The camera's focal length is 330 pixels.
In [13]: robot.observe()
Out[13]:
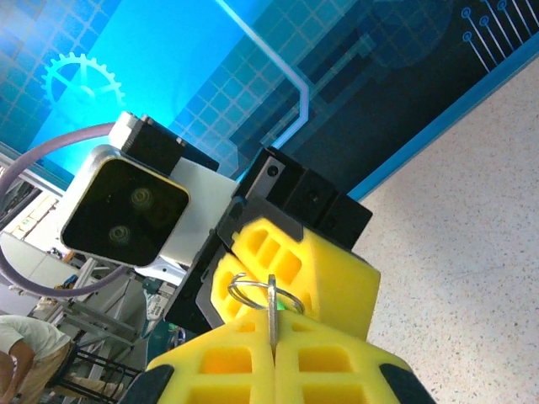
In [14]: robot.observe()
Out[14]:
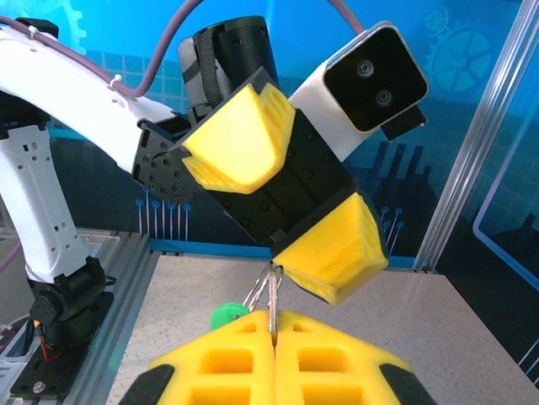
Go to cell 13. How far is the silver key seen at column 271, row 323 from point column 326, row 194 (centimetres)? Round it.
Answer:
around 10 cm
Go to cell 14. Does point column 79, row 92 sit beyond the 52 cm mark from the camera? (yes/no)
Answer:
no
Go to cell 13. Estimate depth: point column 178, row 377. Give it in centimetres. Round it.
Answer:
around 6 cm
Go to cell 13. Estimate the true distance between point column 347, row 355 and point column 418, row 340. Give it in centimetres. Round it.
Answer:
around 45 cm
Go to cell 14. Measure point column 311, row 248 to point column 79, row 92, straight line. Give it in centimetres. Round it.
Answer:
around 26 cm
